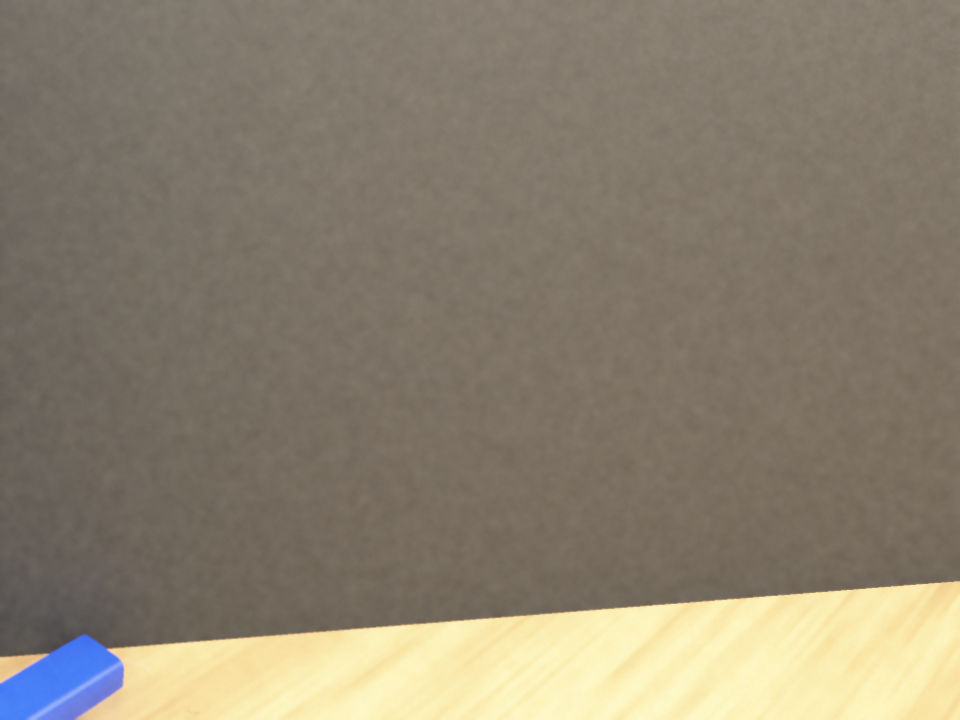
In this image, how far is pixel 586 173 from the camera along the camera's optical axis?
9.69 inches

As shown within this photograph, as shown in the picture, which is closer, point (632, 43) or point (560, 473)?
point (632, 43)

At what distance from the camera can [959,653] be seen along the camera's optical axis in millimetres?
323

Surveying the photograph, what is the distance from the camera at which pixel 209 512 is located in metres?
0.258

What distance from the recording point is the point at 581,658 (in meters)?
0.294

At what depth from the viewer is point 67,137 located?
0.689 feet

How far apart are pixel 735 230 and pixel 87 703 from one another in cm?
16.6

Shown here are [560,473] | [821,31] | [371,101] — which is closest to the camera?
[371,101]

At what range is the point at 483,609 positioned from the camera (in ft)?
0.977

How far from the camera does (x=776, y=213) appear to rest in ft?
0.874

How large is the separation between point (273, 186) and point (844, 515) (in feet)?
0.589

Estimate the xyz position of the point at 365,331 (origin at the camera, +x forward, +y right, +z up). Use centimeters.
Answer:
(24.8, -2.3, 0.6)

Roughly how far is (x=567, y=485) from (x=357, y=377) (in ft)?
0.203

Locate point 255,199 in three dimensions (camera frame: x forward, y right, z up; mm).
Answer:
(227, -41, 29)

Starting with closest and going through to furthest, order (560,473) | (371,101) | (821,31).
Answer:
(371,101), (821,31), (560,473)

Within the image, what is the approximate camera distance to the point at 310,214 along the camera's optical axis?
232 mm

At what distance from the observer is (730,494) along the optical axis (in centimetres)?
30.5

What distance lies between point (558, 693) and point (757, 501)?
0.234 ft

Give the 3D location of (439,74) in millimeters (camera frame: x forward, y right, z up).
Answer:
(226, -7, 52)

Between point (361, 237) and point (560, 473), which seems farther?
point (560, 473)

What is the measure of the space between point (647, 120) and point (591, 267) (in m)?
0.033

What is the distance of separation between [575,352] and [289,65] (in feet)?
0.295
